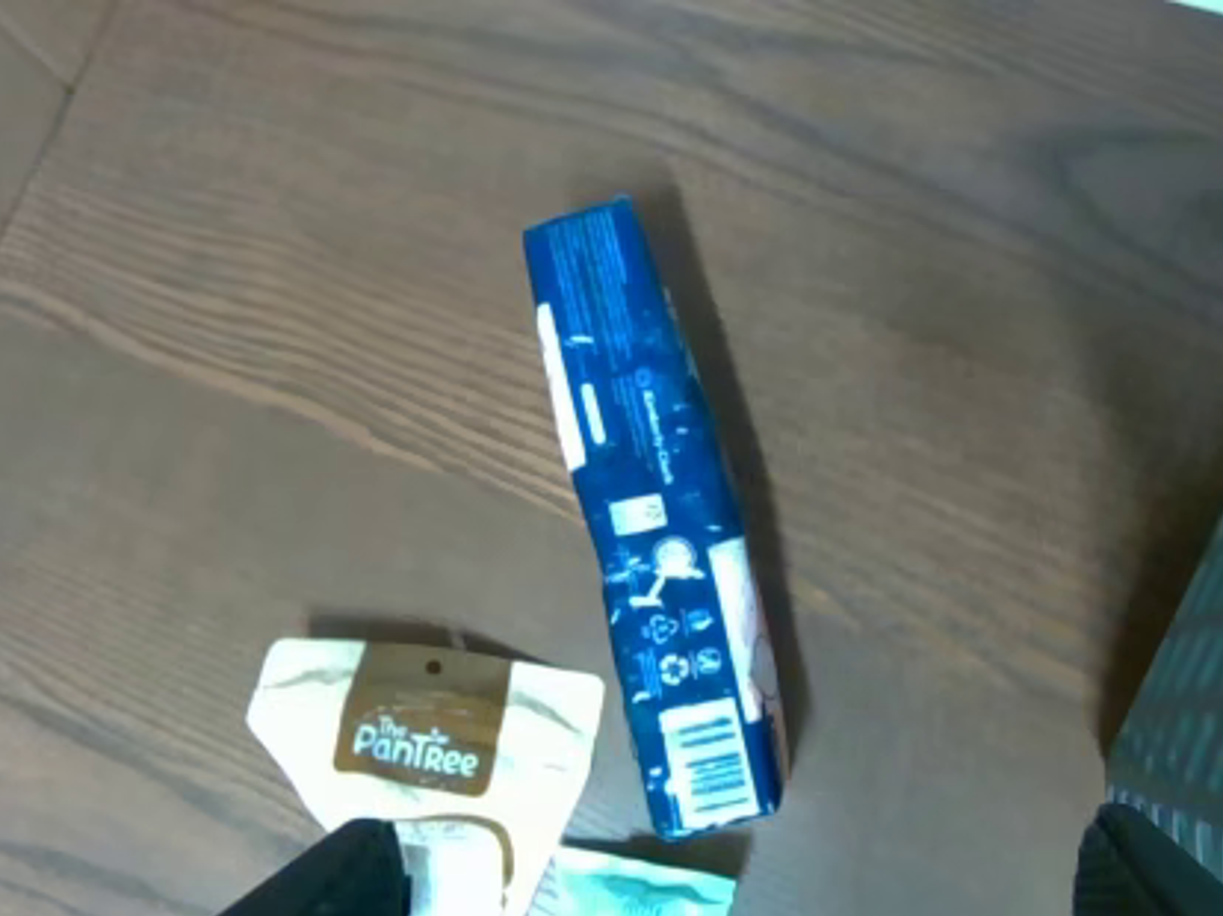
True or false: from the camera, it is false that the beige PanTree pouch is left of the blue packet @ x=639, y=444? False
If a sheet slid horizontally across the camera's lens and covered the beige PanTree pouch before the blue packet @ x=639, y=444, which side did it come in from, right or left? Left
If you spun the picture half a turn, which of the blue packet @ x=639, y=444 or the beige PanTree pouch would sit lower in the frame? The blue packet
